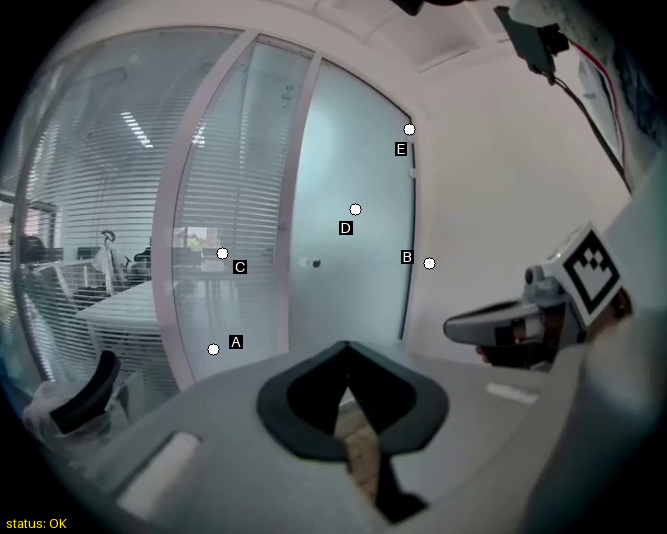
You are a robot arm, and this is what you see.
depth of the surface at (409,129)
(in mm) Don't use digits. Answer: Nine hundred seventy-four millimetres
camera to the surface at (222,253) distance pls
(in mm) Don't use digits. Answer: Four hundred seventy millimetres
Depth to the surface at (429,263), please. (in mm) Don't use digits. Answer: One thousand one hundred fifty-two millimetres
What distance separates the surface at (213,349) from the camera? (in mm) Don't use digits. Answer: Four hundred fifty-nine millimetres
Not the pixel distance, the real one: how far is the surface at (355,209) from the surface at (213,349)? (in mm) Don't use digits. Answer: Eight hundred eighty-five millimetres
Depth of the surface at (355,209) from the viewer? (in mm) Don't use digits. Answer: Seven hundred sixty-nine millimetres
